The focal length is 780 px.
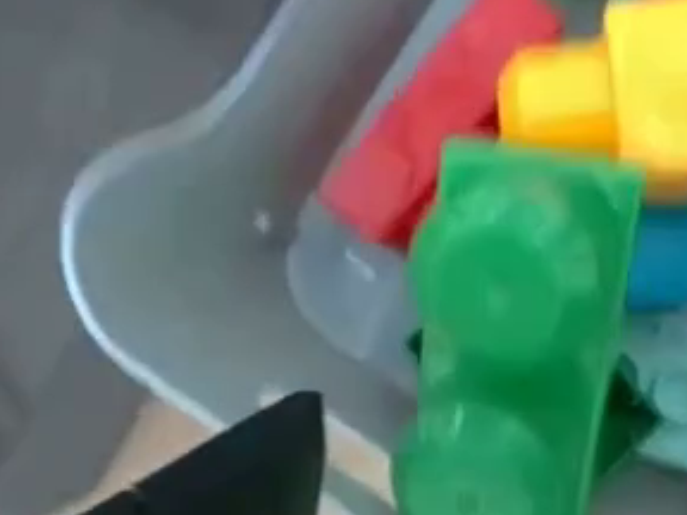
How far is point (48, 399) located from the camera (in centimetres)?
22.5

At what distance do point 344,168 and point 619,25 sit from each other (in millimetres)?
67

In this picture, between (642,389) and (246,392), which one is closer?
(246,392)

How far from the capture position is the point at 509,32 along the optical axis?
0.164 metres

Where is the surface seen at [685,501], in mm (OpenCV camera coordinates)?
(78, 56, 165)

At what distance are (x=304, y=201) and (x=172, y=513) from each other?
0.433ft

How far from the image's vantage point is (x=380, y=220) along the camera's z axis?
0.172 m

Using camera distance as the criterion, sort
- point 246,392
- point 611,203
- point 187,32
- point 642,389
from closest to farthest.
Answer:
point 611,203
point 246,392
point 642,389
point 187,32

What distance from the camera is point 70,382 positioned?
0.224m

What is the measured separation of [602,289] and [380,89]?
0.108 metres

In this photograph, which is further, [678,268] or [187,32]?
[187,32]

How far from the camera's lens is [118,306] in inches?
5.46

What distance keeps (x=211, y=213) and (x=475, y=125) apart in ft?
0.192

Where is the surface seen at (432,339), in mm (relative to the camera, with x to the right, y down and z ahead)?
(14, 12, 114)

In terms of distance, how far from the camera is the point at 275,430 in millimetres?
93

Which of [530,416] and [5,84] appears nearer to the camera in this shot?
[530,416]

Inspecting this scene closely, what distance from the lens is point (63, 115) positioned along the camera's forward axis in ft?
0.761

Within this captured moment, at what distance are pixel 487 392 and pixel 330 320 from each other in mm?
90

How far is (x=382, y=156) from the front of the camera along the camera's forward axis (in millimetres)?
169

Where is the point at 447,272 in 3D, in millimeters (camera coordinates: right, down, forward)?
(15, 2, 106)

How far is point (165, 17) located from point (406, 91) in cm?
9.0

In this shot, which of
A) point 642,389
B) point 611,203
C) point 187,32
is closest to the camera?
point 611,203

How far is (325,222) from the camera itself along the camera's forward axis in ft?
0.658
